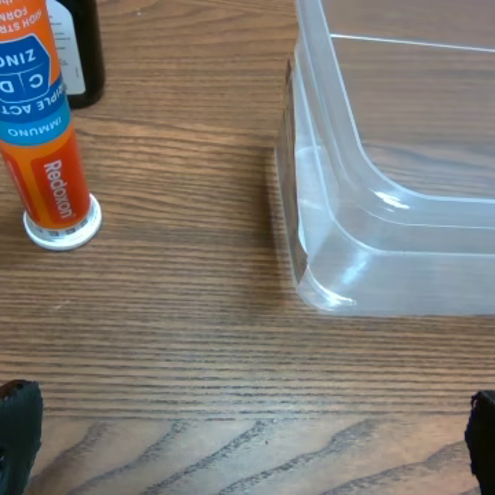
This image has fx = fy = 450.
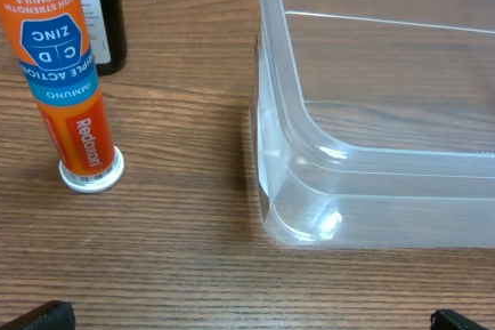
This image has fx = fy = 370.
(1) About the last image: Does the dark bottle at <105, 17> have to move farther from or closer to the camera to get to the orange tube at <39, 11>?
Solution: closer
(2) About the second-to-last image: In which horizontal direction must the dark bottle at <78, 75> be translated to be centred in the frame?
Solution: right
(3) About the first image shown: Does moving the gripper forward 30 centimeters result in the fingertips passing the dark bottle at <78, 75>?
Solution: yes
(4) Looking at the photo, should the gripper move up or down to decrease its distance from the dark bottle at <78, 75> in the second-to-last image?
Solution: up
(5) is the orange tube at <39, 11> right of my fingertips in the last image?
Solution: no
